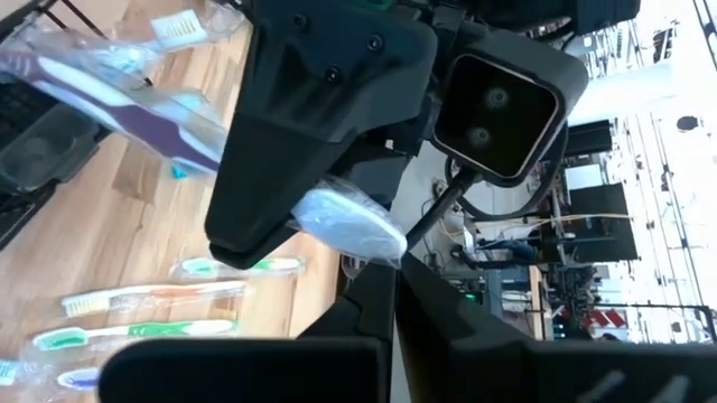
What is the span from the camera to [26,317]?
26.4 cm

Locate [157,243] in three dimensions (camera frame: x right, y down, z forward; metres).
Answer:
(-0.194, 0.039, 0.351)

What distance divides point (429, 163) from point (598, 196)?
154.0cm

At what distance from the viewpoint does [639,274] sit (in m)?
3.97

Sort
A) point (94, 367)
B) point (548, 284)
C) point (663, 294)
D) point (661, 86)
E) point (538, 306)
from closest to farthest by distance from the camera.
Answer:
point (94, 367), point (538, 306), point (548, 284), point (663, 294), point (661, 86)

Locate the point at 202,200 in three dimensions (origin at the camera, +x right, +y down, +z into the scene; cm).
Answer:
(-17.1, -0.2, 39.8)

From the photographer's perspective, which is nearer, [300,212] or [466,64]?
[300,212]

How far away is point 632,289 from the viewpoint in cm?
379.3

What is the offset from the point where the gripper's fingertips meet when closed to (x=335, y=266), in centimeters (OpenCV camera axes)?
(-4.7, 8.5, 48.2)

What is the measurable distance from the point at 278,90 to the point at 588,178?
555.1 centimetres

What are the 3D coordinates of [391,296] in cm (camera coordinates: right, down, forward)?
(0.7, 1.9, 7.5)

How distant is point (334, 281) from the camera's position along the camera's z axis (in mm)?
583

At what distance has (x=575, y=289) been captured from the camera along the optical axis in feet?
10.49

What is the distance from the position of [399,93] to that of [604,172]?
5.52 meters

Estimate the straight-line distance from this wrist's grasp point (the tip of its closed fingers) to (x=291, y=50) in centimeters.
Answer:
7.2

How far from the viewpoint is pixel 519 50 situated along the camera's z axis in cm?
14.1

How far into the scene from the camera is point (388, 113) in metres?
0.12

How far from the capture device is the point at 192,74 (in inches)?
16.00

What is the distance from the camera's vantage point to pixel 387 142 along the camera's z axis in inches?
5.56

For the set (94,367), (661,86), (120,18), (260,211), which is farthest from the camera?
(661,86)

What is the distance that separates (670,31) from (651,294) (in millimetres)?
3017

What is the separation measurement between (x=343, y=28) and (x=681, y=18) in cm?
580.0

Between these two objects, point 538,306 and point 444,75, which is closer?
point 444,75

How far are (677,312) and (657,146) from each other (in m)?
1.96

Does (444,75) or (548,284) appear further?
(548,284)

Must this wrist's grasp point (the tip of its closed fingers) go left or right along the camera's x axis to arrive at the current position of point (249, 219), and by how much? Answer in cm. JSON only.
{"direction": "left", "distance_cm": 3.7}

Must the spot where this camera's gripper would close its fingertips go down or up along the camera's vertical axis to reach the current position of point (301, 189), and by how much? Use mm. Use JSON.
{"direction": "up", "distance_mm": 22}
